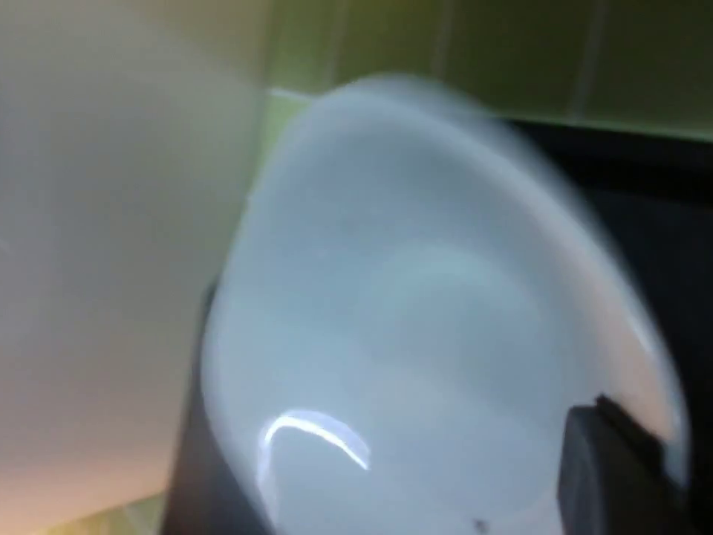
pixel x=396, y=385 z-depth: 168 millimeters.
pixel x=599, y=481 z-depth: 93 millimeters.
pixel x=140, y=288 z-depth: 207 millimeters.
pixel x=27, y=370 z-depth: 187 millimeters.
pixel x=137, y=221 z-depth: 199 millimeters.
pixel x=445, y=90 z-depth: 164 millimeters.
